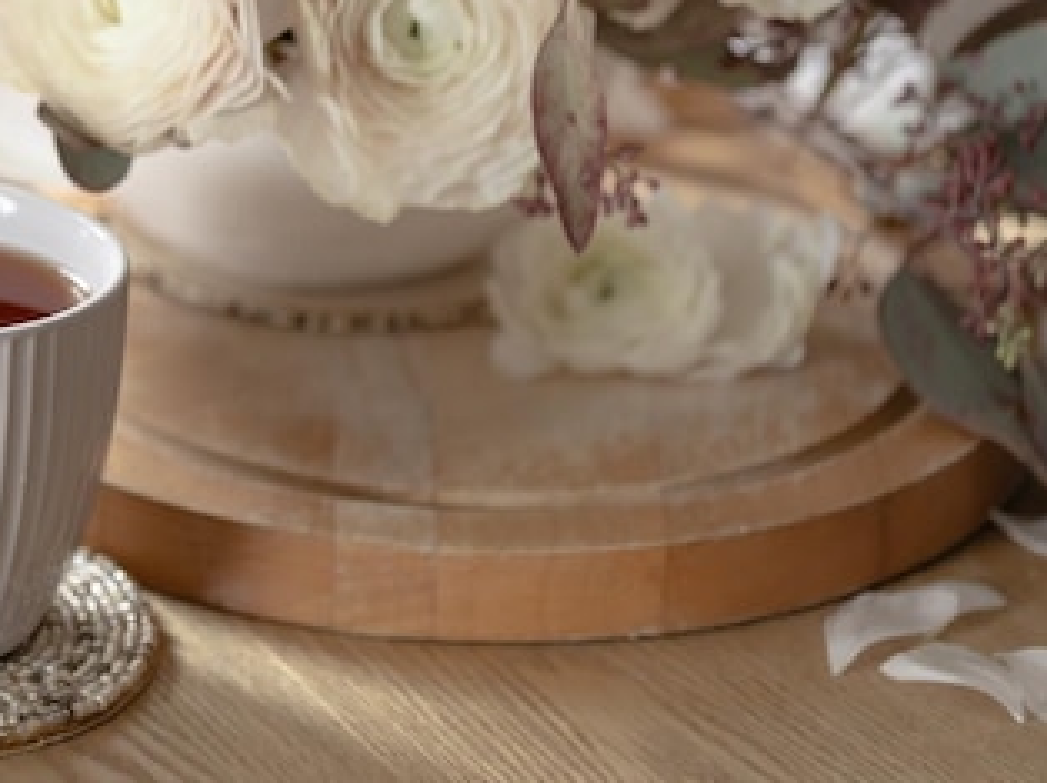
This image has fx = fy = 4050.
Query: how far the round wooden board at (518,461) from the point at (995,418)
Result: About 10.7 cm.
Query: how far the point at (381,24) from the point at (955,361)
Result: About 15.9 cm.
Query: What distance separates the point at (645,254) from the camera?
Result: About 94.3 cm.
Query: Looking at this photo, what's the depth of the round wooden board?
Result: About 89.0 cm.
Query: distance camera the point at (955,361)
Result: About 90.9 cm.
